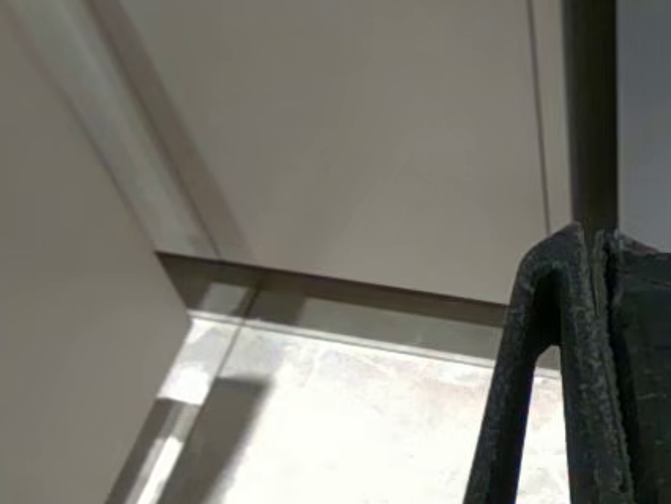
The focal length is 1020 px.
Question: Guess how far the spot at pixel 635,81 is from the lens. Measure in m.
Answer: The distance between the lens and the spot at pixel 635,81 is 0.467 m.

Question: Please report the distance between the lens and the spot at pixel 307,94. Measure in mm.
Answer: The camera sees the spot at pixel 307,94 at a depth of 645 mm.

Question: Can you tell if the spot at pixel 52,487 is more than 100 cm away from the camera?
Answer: No.

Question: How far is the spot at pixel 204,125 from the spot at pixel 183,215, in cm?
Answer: A string stretched from the spot at pixel 204,125 to the spot at pixel 183,215 would measure 11.0 cm.

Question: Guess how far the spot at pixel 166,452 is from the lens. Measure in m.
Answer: The z-distance from the camera to the spot at pixel 166,452 is 0.802 m.

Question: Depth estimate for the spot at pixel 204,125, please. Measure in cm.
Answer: In camera coordinates, the spot at pixel 204,125 has a depth of 70.5 cm.

